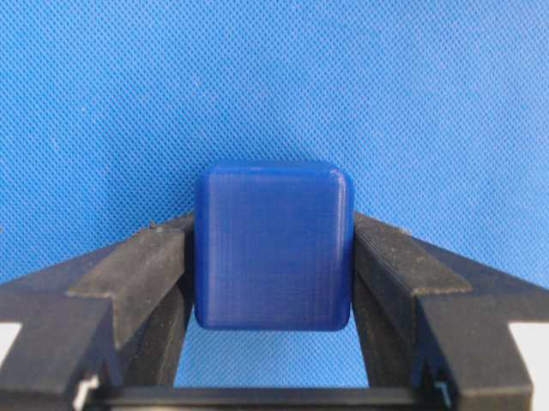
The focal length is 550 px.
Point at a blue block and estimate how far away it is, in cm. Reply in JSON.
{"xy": [273, 246], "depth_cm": 12.8}
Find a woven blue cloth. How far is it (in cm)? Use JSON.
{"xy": [275, 76], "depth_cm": 16.5}
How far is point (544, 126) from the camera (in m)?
0.17
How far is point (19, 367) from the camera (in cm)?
7.4
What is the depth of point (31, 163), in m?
0.17
